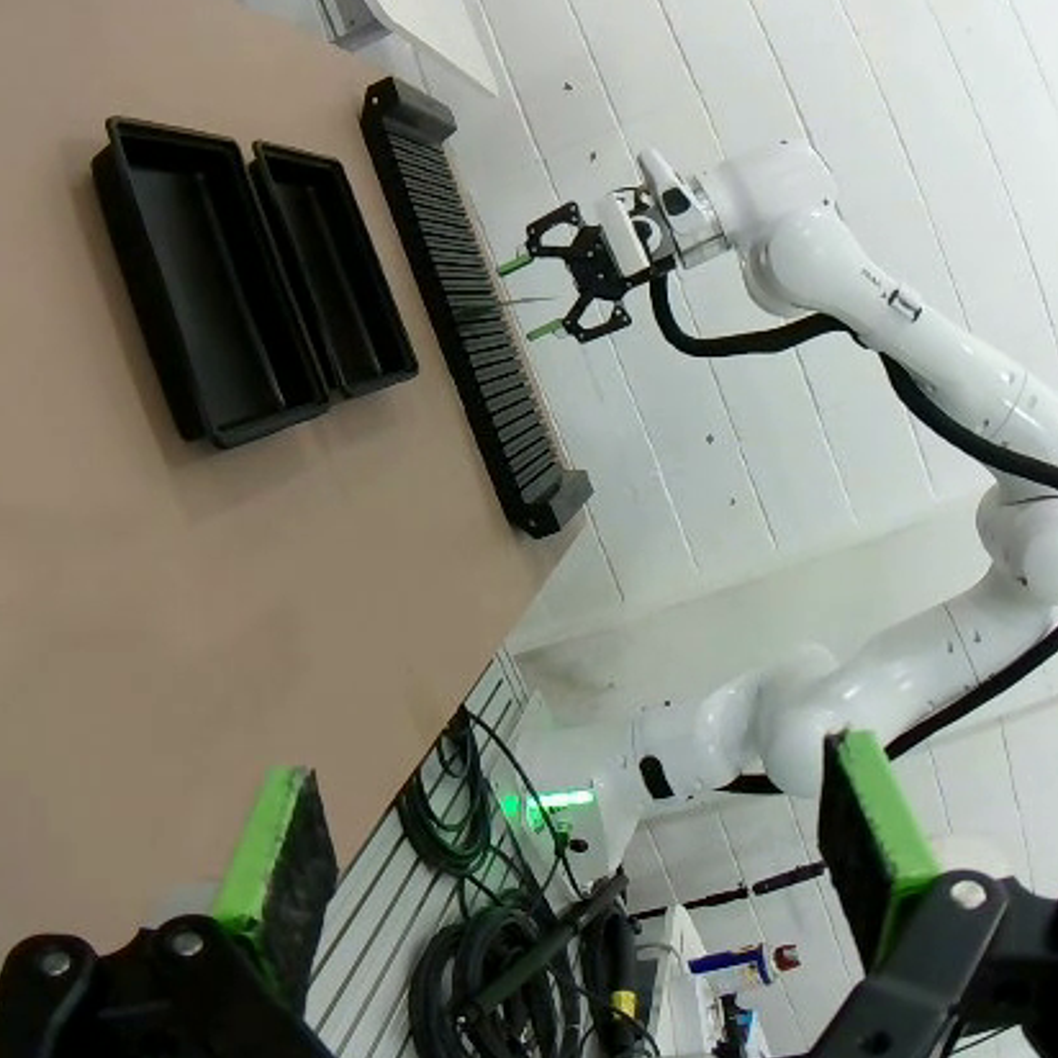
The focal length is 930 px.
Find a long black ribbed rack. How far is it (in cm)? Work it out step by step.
Pixel: (407, 121)
Edges: (390, 80), (558, 530)
Apparent span = √((558 − 390)² + (530 − 80)²) = 480 px
Actual span ≈ 47.2 cm
Depth = focal length × actual span ÷ apparent span = 930 × 47.2 ÷ 480 = 91.5 cm
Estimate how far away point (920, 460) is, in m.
1.990
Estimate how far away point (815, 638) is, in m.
2.059
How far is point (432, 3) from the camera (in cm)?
131.5
